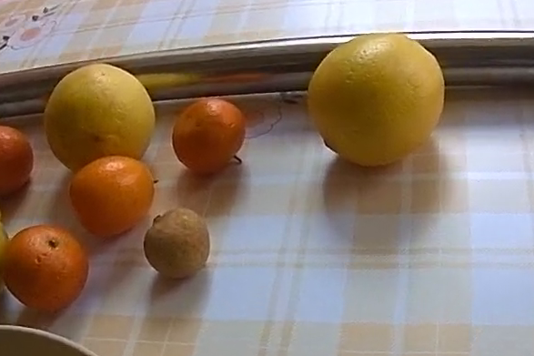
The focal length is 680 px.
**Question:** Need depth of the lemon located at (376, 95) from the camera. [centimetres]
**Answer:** Somewhere near 27.0cm.

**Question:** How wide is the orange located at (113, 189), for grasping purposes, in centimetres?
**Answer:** It's about 3.8cm across.

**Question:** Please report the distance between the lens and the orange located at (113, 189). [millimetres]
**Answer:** About 297mm.

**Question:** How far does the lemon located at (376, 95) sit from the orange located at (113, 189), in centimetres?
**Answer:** 12.0cm or so.

